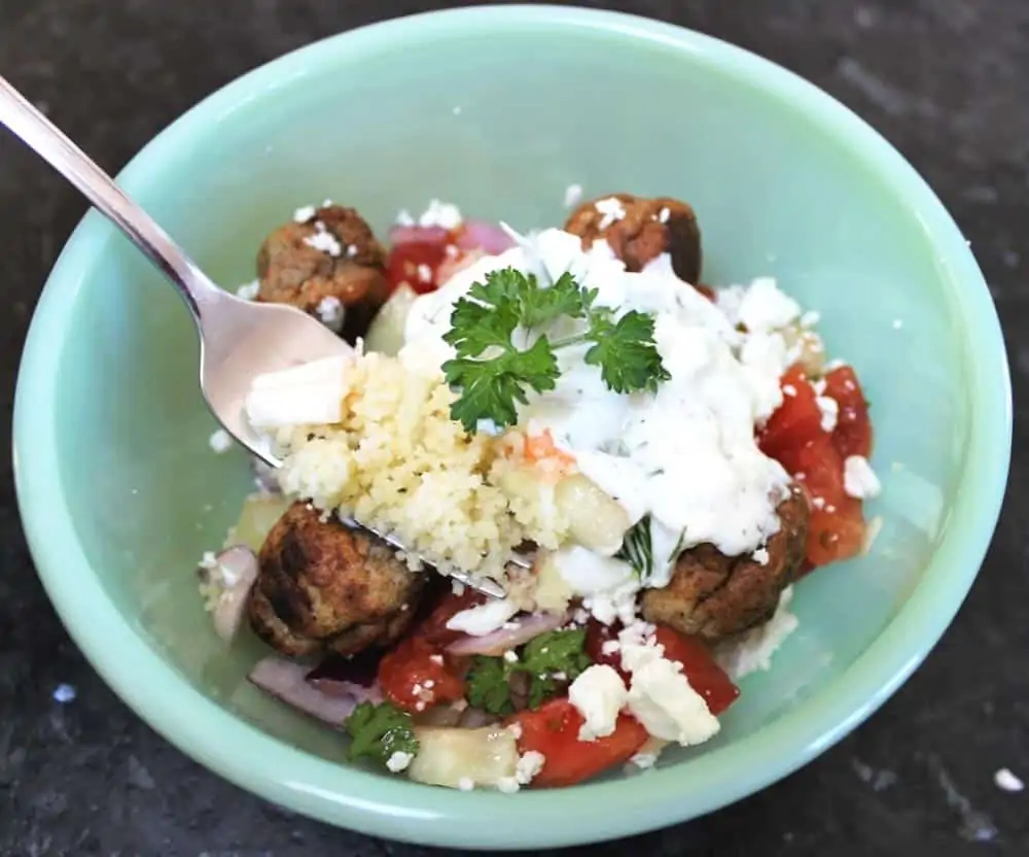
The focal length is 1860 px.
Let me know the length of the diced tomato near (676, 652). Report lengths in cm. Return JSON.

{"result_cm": 3.0}

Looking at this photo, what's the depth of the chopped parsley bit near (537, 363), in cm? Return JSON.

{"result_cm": 33.2}

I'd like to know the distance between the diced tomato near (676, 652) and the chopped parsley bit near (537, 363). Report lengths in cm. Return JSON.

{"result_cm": 5.9}

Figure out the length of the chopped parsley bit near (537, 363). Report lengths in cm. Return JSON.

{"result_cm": 3.8}

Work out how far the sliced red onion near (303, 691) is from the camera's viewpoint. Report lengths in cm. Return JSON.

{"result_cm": 35.0}

